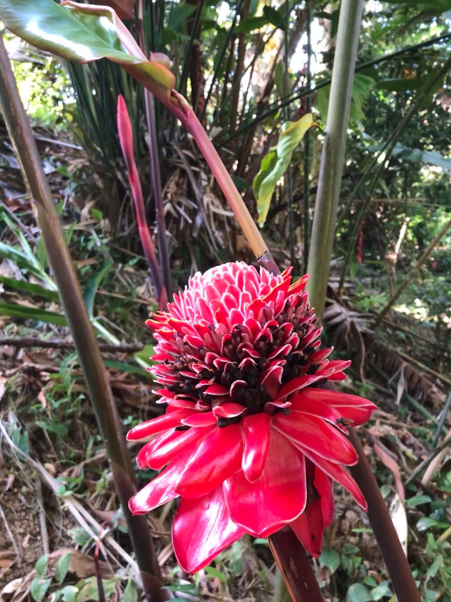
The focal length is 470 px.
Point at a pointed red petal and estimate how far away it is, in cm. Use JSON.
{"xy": [270, 490], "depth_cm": 26.7}
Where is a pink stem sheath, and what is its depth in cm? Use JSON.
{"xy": [139, 199], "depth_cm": 53.3}
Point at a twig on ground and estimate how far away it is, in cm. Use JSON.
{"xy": [42, 516], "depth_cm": 64.4}
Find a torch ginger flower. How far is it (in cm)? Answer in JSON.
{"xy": [245, 414], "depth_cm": 30.2}
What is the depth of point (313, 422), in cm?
28.3
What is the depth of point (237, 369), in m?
0.305
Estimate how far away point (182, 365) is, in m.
0.328
